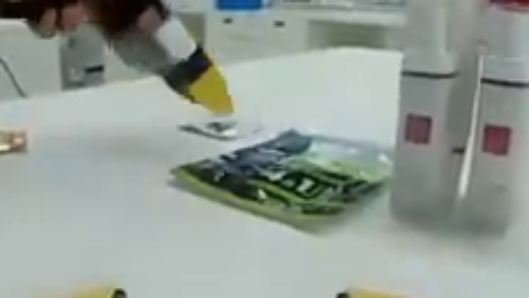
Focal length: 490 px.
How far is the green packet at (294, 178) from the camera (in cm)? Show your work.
Actual size ≈ 13.0 cm
Edge pixels: (191, 164), (376, 190)
Apparent size = √((376 - 191)² + (190 - 164)²) = 187 px
Distance = focal length × actual size / apparent size = 490 × 13.0 / 187 = 34.1 cm
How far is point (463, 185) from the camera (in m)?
0.277
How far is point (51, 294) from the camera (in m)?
0.190
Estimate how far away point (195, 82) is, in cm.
35.2
